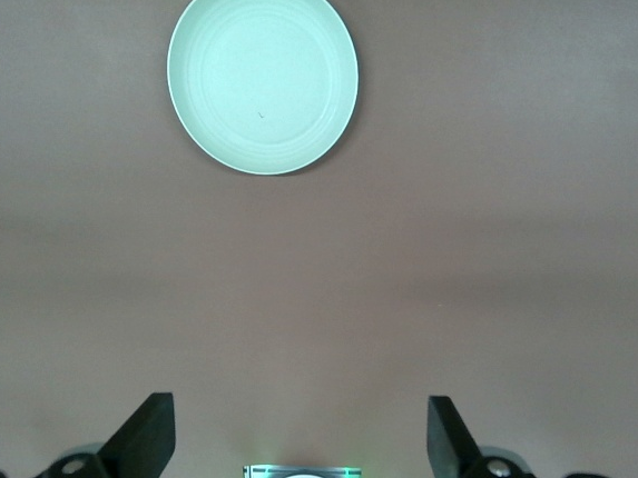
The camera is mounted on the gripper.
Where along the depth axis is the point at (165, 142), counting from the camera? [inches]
22.3

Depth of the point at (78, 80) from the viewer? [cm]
54.9

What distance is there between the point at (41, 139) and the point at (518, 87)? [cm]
61.3

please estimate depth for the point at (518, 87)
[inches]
20.9

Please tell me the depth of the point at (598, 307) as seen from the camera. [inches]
23.9

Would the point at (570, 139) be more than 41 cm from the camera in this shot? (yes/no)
Yes

